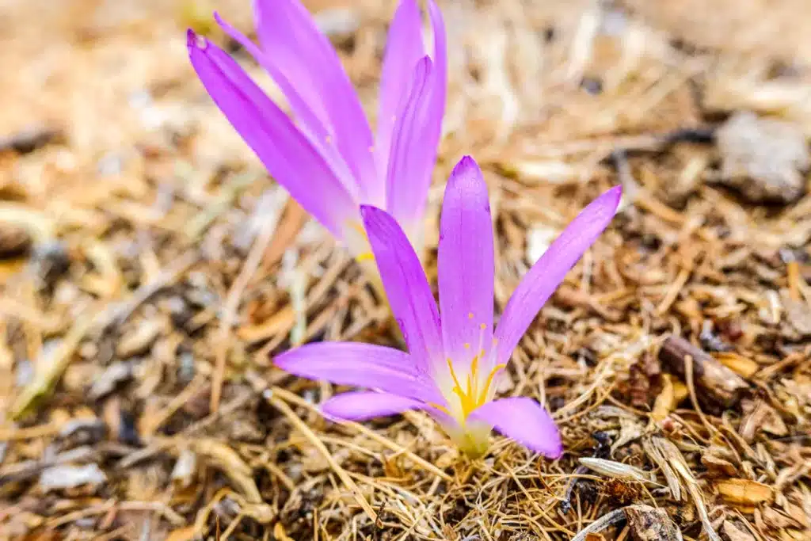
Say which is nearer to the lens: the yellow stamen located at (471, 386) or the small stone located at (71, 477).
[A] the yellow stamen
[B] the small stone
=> A
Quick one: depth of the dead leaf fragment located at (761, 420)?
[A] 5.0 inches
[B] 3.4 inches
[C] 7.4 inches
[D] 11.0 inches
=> A
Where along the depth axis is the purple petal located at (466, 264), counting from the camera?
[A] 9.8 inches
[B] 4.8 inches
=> B
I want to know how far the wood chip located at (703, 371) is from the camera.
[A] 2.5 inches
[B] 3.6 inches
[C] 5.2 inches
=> C
